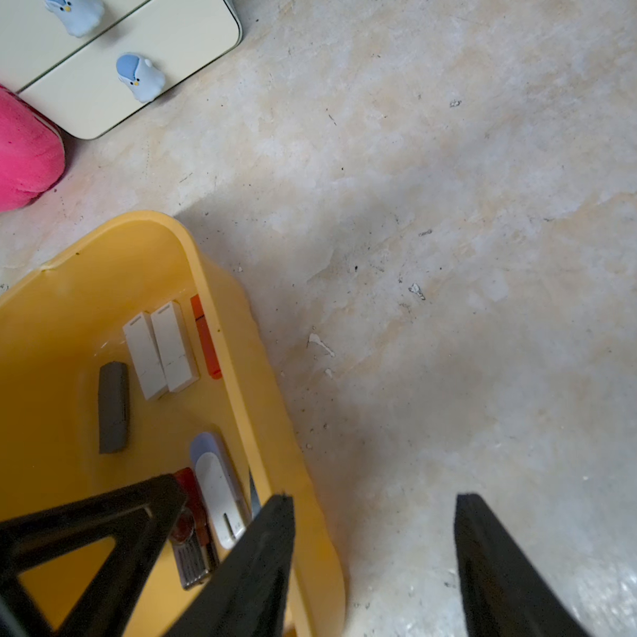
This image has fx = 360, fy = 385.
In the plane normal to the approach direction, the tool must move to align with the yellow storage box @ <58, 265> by 7.0 in to the left and 0.7 in up.
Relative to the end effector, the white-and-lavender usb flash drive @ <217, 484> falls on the left.
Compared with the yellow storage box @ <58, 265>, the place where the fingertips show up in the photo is lower.
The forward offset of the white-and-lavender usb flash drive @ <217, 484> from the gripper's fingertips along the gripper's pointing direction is 2.8 in.
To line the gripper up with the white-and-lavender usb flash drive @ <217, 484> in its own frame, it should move 3.1 in to the left and 3.1 in down.
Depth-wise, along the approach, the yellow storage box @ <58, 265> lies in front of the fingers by 5.3 in.
